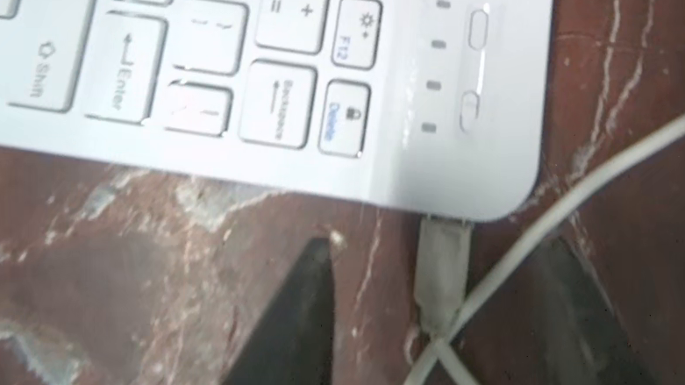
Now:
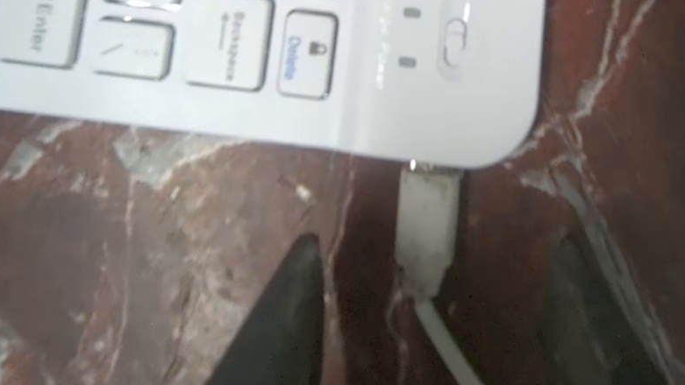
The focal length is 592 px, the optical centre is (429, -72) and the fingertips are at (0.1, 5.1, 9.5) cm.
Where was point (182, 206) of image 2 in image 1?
[233, 247]
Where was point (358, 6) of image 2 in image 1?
[388, 78]
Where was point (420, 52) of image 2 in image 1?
[439, 119]
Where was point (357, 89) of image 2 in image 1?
[385, 149]
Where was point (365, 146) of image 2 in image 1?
[390, 199]
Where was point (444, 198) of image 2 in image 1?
[457, 246]
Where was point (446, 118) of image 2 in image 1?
[461, 177]
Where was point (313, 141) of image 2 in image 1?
[347, 194]
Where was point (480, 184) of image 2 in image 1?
[489, 236]
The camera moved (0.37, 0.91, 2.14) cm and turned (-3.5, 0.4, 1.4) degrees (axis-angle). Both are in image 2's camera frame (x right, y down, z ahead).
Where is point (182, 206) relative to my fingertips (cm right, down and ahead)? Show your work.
Match in image 1: (233, 247)
Lens distortion: small
Corrected for the turn = (233, 247) rotated by (3.5, -0.4, -1.4) degrees = (242, 207)
Disparity in x = 242 - 182 = 60 px
Pixels from centre = 242 - 429 = -187 px
Depth = (focal length * move right - pixels from centre * move ahead) / disparity = (592 * 0.37 - (-187) * 2.14) / 60 = (219.04 - (-400.18)) / 60 = 619.22 / 60 = 10.3 cm
Right of the camera ~ -4.3 cm
Down from the camera ~ 4.5 cm
Offset = (right, down, depth) - fingertips = (-4.3, 4.5, 10.3) - (0.1, 5.1, 9.5) = (-4.4, -0.6, 0.8) cm
Is that point where the fingertips would close? maybe
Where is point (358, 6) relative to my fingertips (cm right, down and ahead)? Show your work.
Match in image 1: (388, 78)
Lens distortion: small, but non-square pixels can throw off triangulation
Estimated depth ~ 10.5 cm
Right of the camera = (x - centre x) * depth / focal length = (358 - 429) * 10.5 / 592 = -1.3 cm
Down from the camera = (y - centre y) * depth / focal length = (6 - (-72)) * 10.5 / 592 = 1.4 cm
Offset = (right, down, depth) - fingertips = (-1.3, 1.4, 10.5) - (0.1, 5.1, 9.5) = (-1.4, -3.7, 1.0) cm
Is that point where the fingertips would close? no
